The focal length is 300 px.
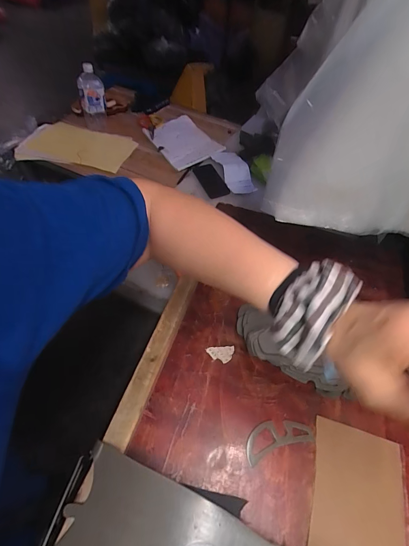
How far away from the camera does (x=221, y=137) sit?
1195 mm

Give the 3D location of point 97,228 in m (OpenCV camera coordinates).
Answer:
(-0.083, -0.035, 0.236)

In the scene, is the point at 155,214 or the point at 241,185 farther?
the point at 241,185

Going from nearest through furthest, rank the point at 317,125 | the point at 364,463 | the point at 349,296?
the point at 349,296
the point at 317,125
the point at 364,463

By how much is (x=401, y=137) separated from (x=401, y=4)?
0.123 metres

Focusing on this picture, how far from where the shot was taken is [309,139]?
0.337 m

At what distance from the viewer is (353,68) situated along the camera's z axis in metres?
0.275

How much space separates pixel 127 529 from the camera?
1.151 feet

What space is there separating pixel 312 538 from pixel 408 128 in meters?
0.489

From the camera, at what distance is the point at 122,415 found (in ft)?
1.397

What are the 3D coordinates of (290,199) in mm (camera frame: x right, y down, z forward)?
(116, -100, 395)

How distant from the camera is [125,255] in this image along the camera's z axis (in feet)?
0.841

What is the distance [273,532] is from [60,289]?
1.277 ft

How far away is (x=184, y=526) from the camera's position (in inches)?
13.48

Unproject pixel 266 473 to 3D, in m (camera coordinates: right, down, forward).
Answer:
(0.083, 0.265, 0.411)

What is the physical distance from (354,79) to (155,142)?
3.071 feet

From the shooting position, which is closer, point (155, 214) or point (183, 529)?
point (155, 214)

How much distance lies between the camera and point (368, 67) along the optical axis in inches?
10.66

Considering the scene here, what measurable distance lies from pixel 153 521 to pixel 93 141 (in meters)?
1.179

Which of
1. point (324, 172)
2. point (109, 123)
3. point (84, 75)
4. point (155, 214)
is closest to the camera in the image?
point (155, 214)

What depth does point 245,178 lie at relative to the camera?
102.3cm

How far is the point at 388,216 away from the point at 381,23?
0.218 meters

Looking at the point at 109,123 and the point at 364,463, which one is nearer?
the point at 364,463
